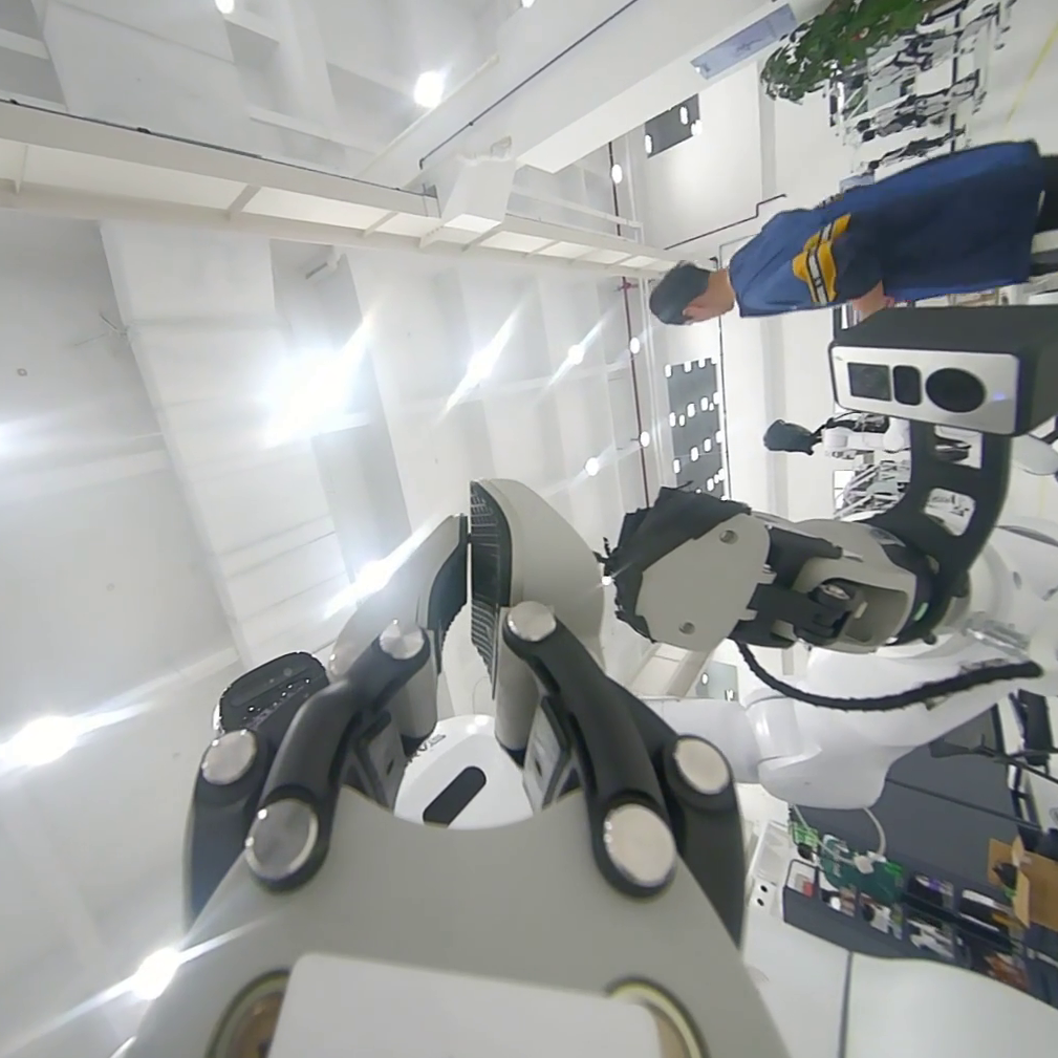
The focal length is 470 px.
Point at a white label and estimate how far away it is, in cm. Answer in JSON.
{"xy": [362, 1028], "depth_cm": 4.8}
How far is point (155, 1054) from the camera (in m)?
0.048
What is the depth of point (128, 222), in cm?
219.3
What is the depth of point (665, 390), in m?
6.525
